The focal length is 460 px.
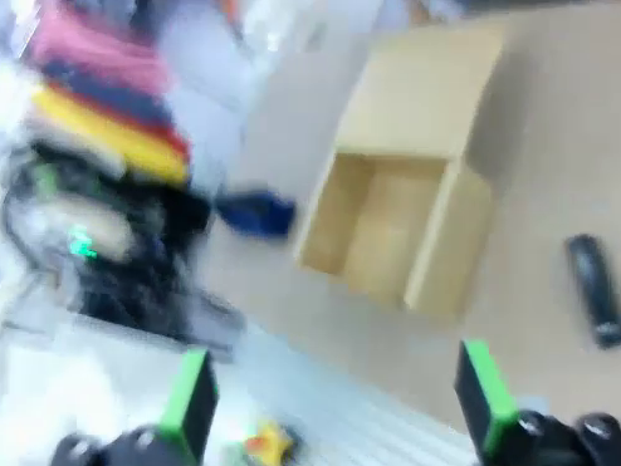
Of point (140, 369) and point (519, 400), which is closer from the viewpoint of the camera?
point (519, 400)

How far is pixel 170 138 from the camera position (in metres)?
2.002

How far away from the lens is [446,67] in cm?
57.8

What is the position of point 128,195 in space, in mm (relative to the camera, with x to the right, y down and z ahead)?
(-826, -168, 1954)

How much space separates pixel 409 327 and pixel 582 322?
241mm

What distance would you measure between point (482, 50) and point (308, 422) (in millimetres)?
745

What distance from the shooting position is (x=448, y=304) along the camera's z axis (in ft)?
1.793

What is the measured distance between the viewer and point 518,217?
0.522m

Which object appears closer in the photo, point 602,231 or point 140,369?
point 602,231

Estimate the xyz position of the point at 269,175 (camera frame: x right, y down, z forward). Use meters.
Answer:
(-0.090, -0.126, 0.989)

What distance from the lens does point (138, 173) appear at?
194.8 centimetres

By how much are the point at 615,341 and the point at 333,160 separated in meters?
0.473

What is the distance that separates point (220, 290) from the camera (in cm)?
100.8

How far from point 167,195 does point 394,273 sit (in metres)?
1.632

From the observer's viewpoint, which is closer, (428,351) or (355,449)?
(428,351)

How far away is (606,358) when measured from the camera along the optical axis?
1.278ft

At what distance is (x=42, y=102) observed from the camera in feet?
5.311

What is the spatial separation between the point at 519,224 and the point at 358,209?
0.285 metres

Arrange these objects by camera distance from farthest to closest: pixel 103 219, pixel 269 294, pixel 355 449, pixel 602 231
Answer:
pixel 103 219 > pixel 269 294 > pixel 355 449 > pixel 602 231

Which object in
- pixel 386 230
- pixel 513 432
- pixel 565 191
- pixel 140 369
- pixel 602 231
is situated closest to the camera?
pixel 513 432

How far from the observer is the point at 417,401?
55.2 cm

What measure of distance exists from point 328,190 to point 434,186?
0.162m

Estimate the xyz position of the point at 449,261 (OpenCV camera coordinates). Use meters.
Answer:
(0.168, 0.035, 0.533)
